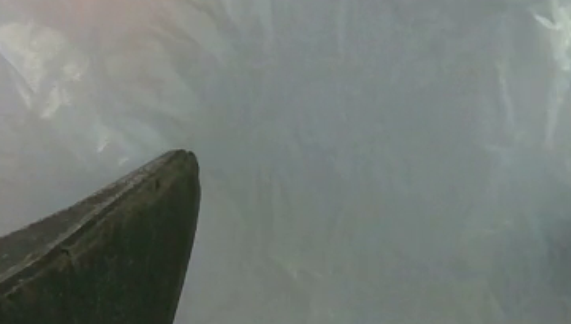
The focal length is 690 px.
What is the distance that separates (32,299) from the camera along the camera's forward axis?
0.301 ft

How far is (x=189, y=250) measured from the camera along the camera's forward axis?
0.495 feet

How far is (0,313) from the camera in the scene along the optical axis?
3.35 inches

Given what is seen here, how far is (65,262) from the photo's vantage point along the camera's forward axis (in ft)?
0.326

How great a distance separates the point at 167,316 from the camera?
0.138 metres

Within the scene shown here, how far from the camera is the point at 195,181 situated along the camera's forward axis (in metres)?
0.153
